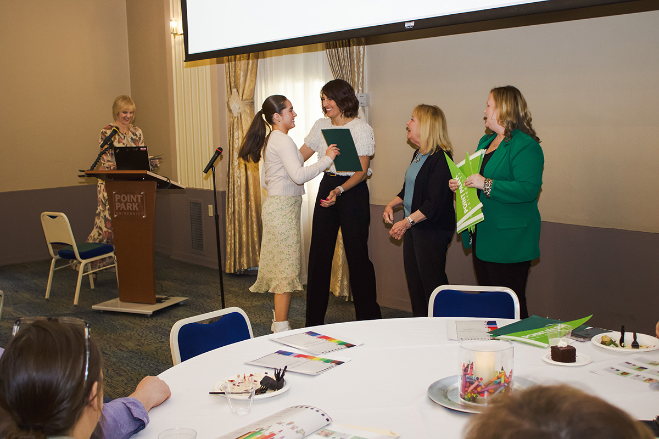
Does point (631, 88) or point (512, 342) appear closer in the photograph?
point (512, 342)

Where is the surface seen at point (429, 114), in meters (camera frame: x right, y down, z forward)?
(0.62, -0.66, 3.44)

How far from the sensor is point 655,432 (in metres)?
1.14

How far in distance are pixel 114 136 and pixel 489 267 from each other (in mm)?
3841

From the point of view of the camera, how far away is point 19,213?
6652mm

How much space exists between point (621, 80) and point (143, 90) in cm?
589

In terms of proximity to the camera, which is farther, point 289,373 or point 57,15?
point 57,15

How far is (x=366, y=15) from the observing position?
3.34 meters

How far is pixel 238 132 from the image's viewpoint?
569 centimetres

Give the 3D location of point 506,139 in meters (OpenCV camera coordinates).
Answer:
(0.96, -0.43, 2.99)

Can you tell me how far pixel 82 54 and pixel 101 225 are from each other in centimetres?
278

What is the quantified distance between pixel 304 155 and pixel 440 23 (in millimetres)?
1472

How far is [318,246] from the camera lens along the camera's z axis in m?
3.82

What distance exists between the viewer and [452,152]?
3.76 metres

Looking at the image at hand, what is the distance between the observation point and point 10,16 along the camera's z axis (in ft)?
21.0

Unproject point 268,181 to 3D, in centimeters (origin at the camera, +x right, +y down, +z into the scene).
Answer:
(-42, -26, 377)

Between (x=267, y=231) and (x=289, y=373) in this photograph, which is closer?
(x=289, y=373)

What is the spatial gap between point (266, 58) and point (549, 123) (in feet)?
9.65

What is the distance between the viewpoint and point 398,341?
187 cm

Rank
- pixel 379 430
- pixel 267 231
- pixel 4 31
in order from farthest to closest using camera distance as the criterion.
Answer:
1. pixel 4 31
2. pixel 267 231
3. pixel 379 430

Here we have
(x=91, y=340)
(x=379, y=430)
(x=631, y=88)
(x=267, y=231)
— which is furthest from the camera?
(x=267, y=231)

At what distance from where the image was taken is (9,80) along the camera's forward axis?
6453mm

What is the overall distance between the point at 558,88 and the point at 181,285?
152 inches
